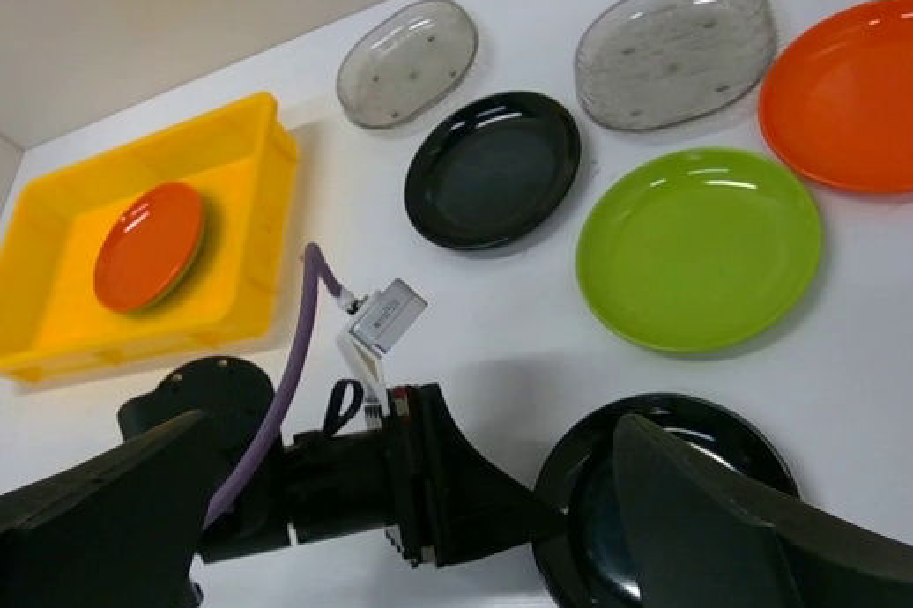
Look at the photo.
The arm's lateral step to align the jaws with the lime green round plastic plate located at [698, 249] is 17.7 centimeters right.
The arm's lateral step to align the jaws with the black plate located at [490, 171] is 4.5 centimeters right.
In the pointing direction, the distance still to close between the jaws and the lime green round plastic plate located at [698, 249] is 26.3 centimeters.
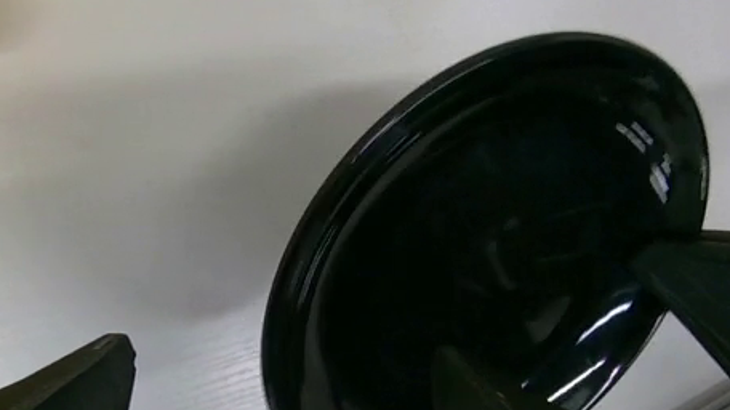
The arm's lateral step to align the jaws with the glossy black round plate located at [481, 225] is 5.9 centimeters right.
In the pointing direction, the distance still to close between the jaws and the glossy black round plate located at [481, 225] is 5.4 centimeters.
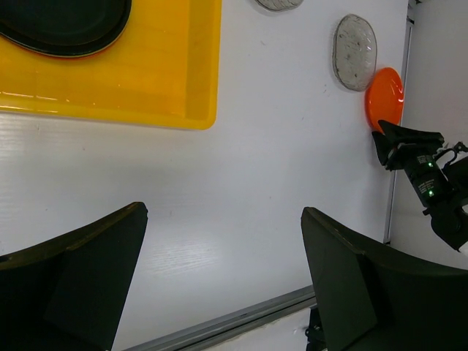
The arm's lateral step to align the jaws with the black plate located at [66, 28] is 16.0 centimeters left.
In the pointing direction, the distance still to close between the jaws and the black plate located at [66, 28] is 20.6 centimeters.
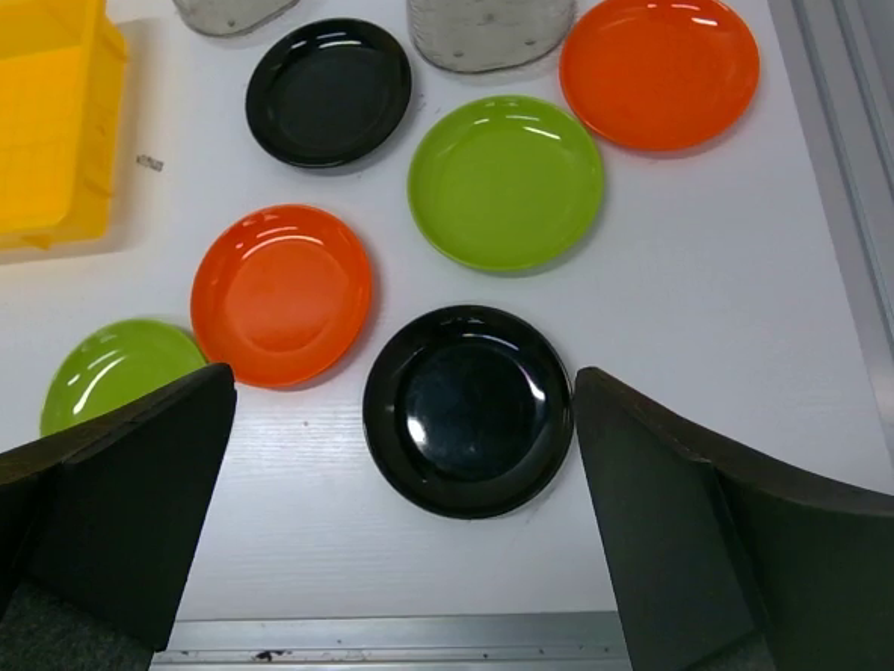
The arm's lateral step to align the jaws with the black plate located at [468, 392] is 3.7 centimeters right.
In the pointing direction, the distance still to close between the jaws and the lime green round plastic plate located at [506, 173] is 30.9 centimeters.
